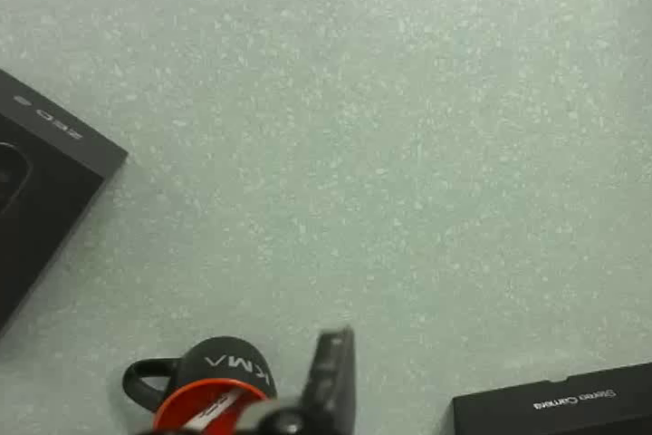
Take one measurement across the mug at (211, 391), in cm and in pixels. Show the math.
Actual span ≈ 8.6 cm
Endpoints: (151, 411), (270, 372)
Span in the image = √((270 - 151)² + (411 - 372)²) = 125 px
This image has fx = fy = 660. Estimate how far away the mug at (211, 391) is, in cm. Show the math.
Depth = focal length · actual span / span in the image = 660 · 8.6 / 125 = 45.4 cm
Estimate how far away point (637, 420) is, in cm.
55.5
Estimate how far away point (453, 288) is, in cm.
56.2
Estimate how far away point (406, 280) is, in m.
0.552
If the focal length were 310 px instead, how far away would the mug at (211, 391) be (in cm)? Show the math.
Depth = focal length · actual span / span in the image = 310 · 8.6 / 125 = 21.3 cm
